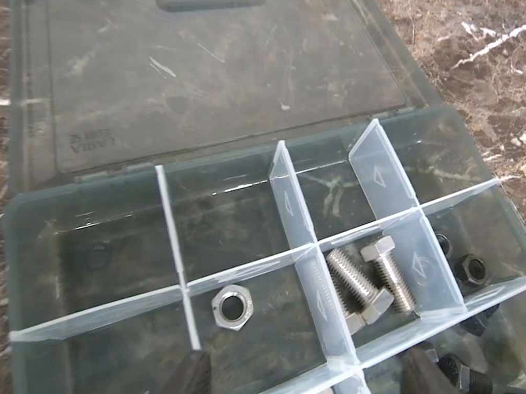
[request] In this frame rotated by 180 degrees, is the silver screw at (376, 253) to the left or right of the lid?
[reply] left
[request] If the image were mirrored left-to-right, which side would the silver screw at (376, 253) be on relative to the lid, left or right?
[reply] left
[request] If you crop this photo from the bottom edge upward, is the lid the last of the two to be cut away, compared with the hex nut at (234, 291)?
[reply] yes
